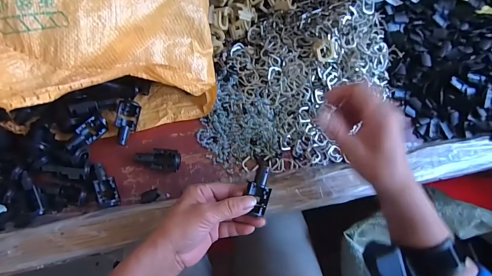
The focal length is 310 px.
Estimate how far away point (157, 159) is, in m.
0.365
